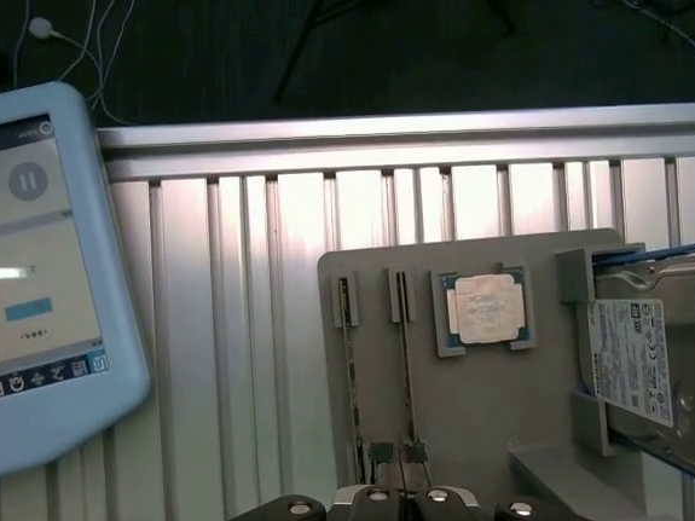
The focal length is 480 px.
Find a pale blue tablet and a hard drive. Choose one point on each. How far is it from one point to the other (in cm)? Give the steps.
Pale blue tablet: at (39, 265), depth: about 29.1 cm
Hard drive: at (655, 362), depth: about 23.2 cm
Gap across the image: about 34.7 cm
Depth gap = 29.1 - 23.2 = 5.9 cm
Total distance = sqrt(gap across the image^2 + depth gap^2) = sqrt(34.7^2 + 5.9^2) = 35.2 cm
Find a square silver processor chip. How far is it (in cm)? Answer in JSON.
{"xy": [484, 310], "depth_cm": 30.5}
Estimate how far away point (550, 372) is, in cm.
31.9
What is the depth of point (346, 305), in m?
0.297
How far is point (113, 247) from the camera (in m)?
0.292
